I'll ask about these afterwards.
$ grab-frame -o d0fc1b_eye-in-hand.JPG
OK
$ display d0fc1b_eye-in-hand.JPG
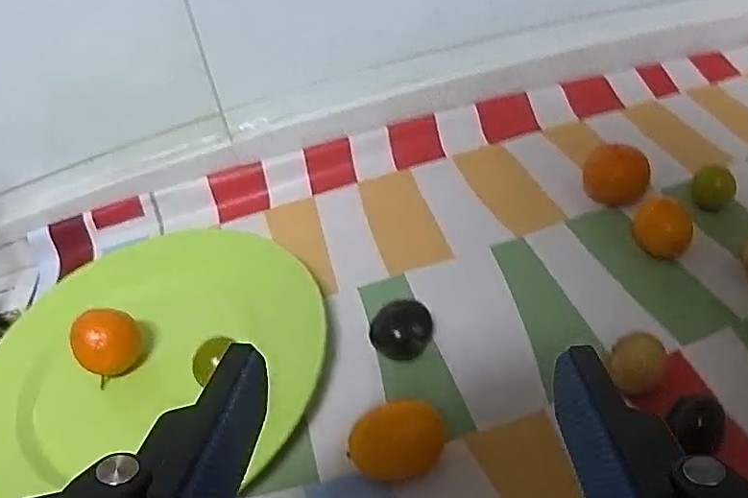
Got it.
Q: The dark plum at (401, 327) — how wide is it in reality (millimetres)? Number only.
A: 30
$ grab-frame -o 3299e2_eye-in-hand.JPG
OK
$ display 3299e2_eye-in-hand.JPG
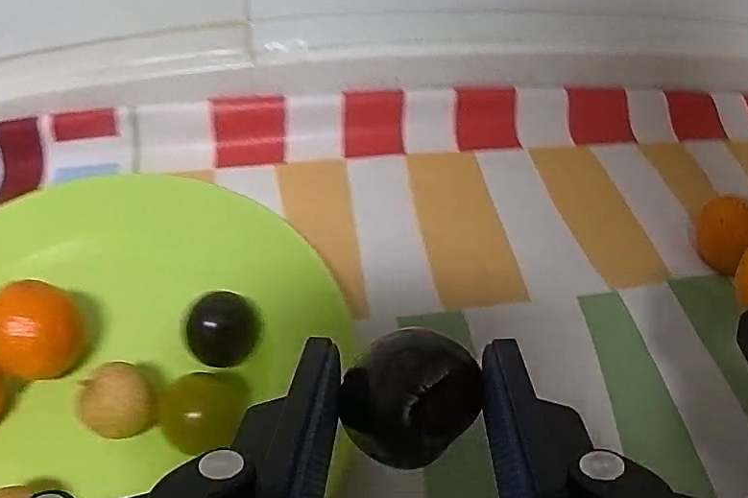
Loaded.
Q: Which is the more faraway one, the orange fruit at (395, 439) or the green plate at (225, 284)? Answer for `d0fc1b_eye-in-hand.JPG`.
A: green plate
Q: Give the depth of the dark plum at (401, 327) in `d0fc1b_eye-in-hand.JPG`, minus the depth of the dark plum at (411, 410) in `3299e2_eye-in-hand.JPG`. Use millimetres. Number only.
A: 157
